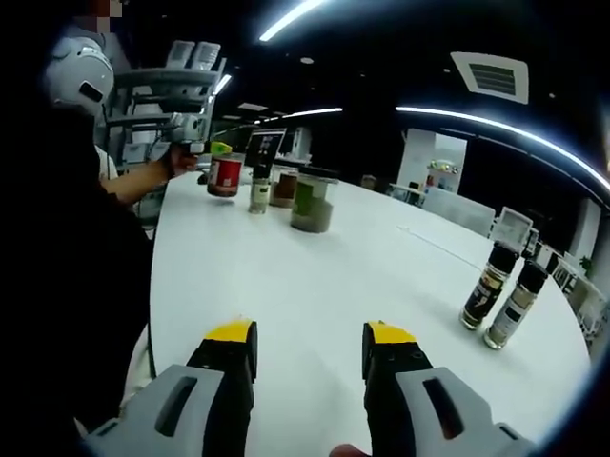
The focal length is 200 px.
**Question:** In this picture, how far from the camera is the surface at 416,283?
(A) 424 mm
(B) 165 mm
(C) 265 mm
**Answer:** C

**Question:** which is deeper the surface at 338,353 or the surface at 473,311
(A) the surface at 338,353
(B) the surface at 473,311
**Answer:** B

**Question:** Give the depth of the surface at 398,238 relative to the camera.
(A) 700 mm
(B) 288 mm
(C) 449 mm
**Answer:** C

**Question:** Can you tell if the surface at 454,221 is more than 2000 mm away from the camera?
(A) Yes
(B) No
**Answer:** B

